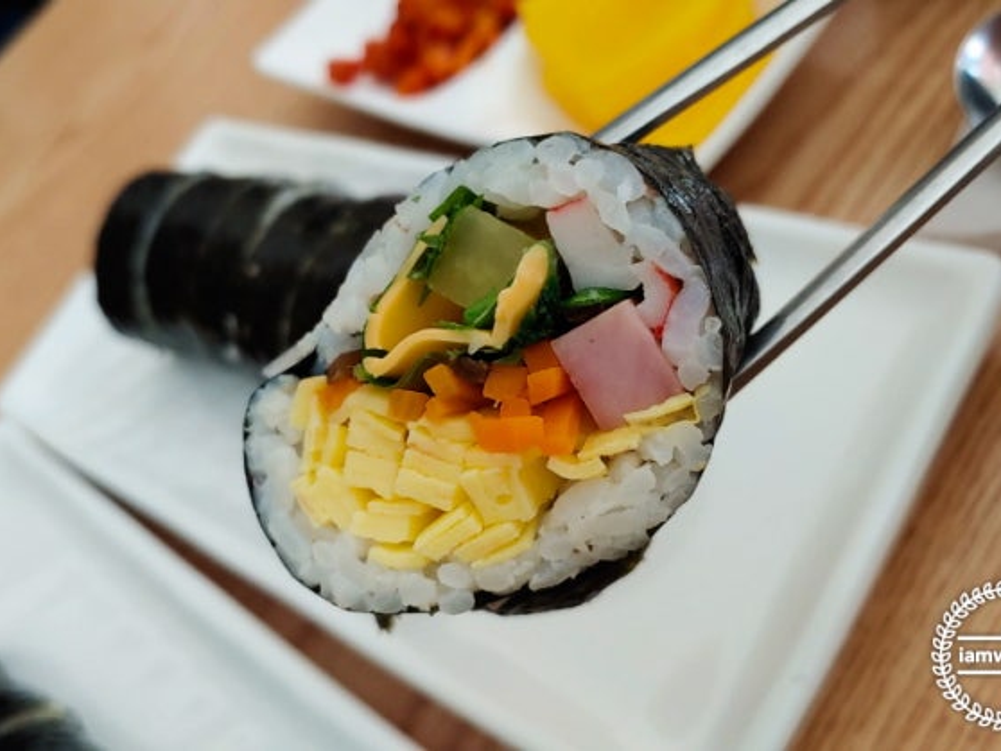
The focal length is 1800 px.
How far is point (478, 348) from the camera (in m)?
0.167
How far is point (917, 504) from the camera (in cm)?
20.2
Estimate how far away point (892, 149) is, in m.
0.236
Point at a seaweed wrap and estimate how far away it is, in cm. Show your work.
Location: (508, 384)
Endpoints: (304, 581), (716, 187)
Size in the image = √((716 − 304)² + (581 − 187)²) = 570 px
Actual size ≈ 5.4 cm
Distance from the camera = focal length × actual size ÷ size in the image = 1800 × 5.4 ÷ 570 = 17.1 cm
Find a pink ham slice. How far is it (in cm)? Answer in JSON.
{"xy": [616, 366], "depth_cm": 16.4}
